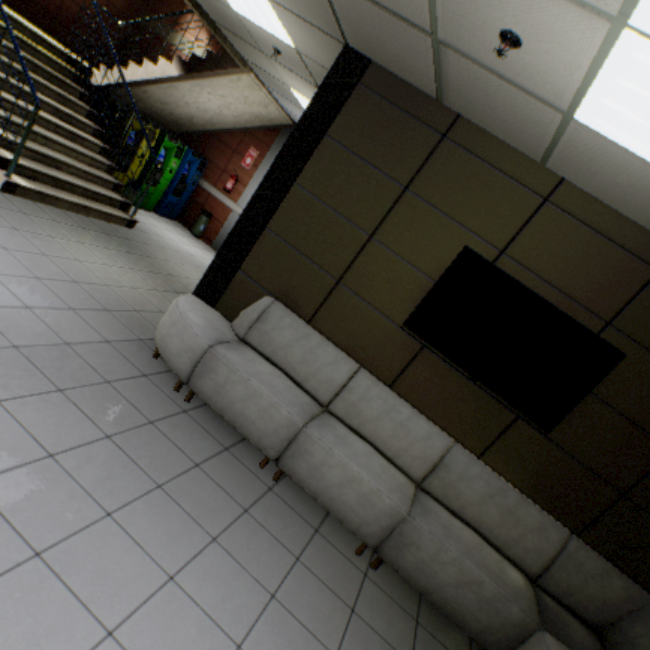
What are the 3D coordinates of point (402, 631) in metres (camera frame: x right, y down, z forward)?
(0.55, 2.22, 3.31)

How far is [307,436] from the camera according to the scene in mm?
3860

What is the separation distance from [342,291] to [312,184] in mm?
1053

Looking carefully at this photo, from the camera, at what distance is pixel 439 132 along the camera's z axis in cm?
450

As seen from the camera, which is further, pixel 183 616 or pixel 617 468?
pixel 617 468

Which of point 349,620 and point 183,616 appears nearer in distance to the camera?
point 183,616

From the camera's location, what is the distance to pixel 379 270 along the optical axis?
15.2 ft

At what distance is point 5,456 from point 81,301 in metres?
2.52

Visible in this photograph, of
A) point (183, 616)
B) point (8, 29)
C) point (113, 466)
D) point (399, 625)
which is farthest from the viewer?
point (8, 29)

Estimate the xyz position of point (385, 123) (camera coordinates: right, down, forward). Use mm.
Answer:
(499, -1757, 4617)

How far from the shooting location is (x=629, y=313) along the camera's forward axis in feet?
13.6

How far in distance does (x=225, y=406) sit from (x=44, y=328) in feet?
5.33

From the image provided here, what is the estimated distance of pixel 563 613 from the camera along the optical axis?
3.85 meters

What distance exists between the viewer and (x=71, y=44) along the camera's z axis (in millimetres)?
10885

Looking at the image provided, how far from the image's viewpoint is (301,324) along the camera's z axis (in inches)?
184

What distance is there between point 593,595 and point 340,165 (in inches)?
168

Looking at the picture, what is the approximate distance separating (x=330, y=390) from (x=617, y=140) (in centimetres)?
268

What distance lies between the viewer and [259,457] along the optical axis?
4172mm

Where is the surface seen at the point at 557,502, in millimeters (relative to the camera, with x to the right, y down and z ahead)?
(1976, 1554, 4245)

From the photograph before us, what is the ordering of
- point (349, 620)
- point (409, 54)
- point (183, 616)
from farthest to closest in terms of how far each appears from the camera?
point (409, 54)
point (349, 620)
point (183, 616)

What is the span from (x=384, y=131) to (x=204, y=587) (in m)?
4.00

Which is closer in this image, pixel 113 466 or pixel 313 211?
pixel 113 466

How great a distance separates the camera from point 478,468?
425 centimetres
